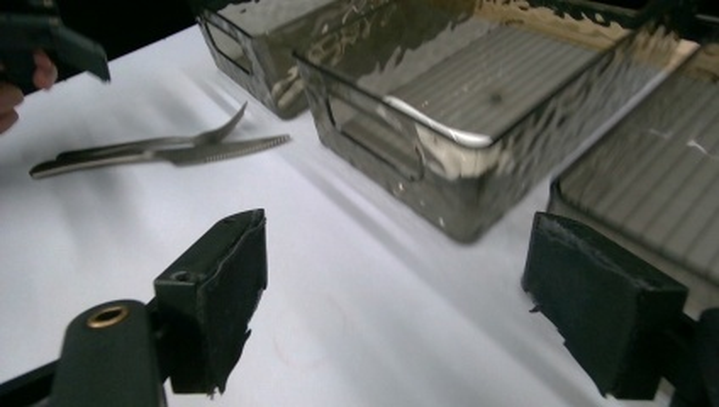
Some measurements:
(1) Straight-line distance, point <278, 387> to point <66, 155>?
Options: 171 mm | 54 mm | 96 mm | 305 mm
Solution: 305 mm
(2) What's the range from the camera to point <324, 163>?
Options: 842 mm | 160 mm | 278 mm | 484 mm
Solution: 278 mm
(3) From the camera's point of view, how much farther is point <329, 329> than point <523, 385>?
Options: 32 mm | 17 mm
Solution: 32 mm
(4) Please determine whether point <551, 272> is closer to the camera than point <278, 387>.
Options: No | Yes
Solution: Yes
